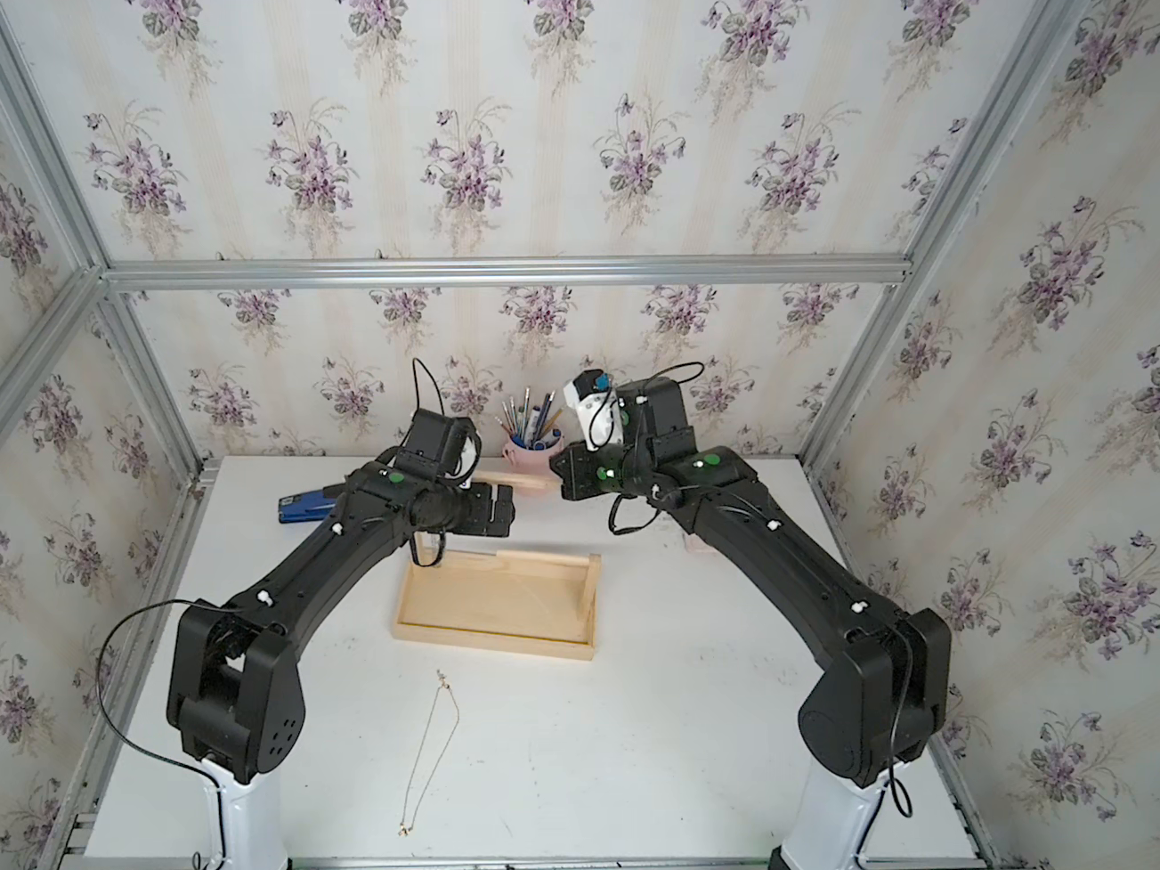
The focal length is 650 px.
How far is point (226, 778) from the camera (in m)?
0.535
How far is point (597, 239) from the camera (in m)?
0.963
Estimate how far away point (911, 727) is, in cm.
50.8
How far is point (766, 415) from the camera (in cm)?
121.5
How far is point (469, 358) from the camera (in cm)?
111.7
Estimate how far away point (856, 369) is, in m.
1.102
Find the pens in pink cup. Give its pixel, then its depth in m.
(527, 425), 1.138 m
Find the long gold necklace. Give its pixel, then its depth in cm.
(416, 766), 86.7 cm
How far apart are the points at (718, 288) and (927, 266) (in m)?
0.287
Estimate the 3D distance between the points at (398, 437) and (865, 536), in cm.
85.1
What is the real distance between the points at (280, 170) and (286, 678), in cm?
72.1
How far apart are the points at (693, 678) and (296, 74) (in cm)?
95.1
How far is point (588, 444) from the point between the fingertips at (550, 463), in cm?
11.5
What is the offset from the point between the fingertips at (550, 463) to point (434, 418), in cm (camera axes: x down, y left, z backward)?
-3.2, 14.0, 16.6
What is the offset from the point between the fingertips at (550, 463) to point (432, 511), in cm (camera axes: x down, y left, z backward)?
6.7, 14.1, 19.6
